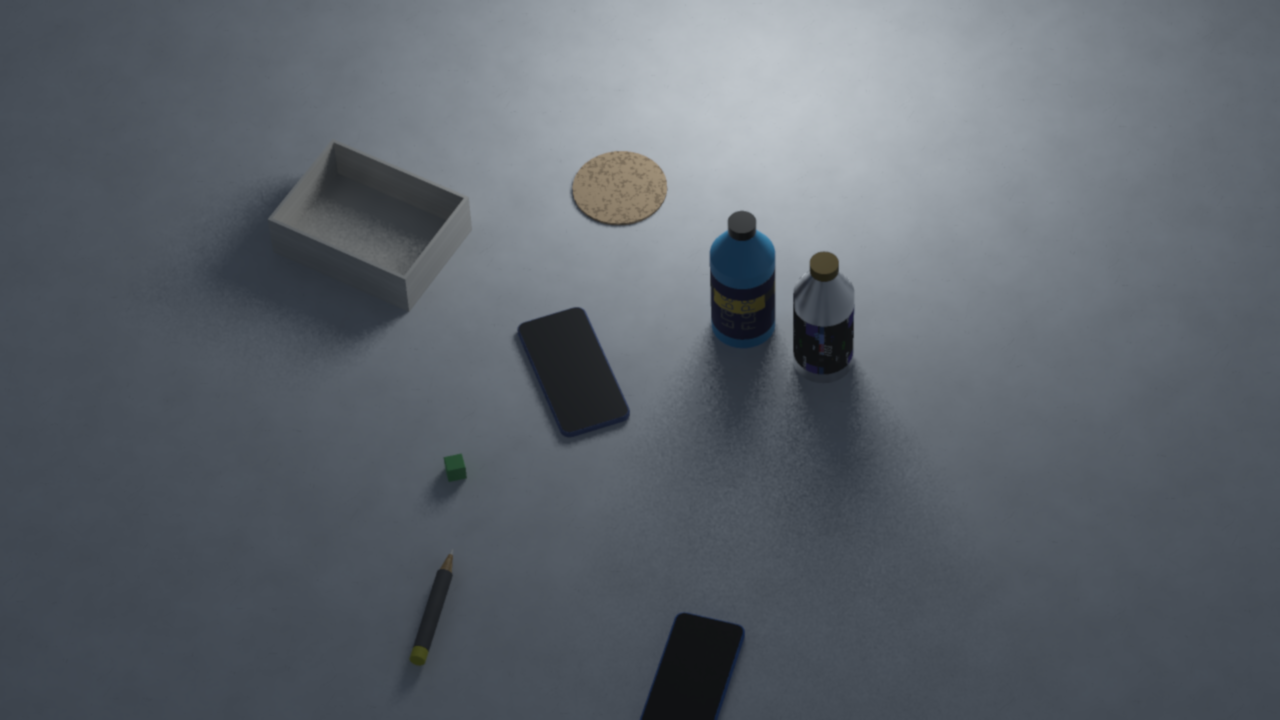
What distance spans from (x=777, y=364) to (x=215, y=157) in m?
0.683

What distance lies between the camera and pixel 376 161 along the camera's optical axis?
13.889ft

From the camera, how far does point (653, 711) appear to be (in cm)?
384.7

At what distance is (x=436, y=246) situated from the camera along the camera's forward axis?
417.0 cm

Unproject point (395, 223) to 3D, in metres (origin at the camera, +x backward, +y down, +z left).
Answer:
(-4.245, -0.148, 0.265)

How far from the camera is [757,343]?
4128 mm

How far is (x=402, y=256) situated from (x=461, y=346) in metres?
0.139

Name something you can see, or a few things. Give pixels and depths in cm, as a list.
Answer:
- block [455, 467]: 402.2 cm
- coaster [620, 188]: 426.5 cm

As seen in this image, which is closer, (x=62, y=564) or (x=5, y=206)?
(x=62, y=564)

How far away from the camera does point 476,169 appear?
4.293m

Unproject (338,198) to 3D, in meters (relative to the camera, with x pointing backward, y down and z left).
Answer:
(-4.269, -0.176, 0.329)

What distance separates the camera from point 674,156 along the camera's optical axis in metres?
4.296

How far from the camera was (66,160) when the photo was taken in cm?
431.9

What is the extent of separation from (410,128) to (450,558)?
59.1 cm

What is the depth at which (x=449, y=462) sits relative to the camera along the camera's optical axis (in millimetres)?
4026

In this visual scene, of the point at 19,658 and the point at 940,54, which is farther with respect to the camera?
the point at 940,54

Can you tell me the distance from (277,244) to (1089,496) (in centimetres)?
91.5
